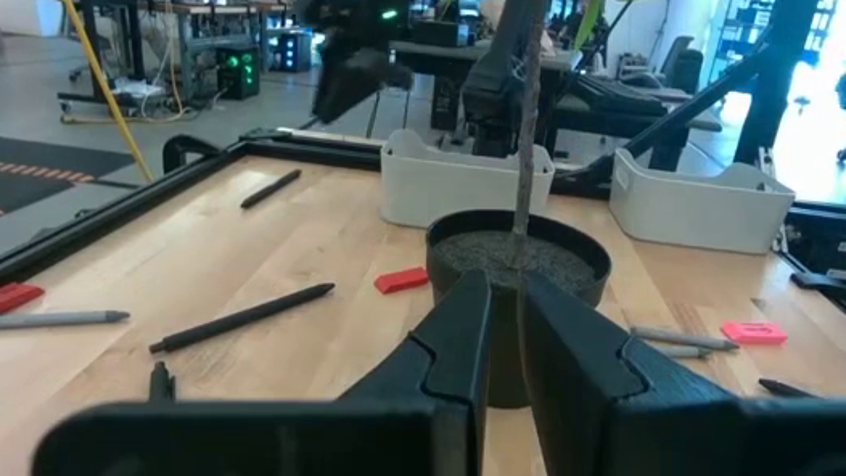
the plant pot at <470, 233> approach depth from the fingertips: 26.4 centimetres
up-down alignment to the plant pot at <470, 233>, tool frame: down: 9.8 centimetres
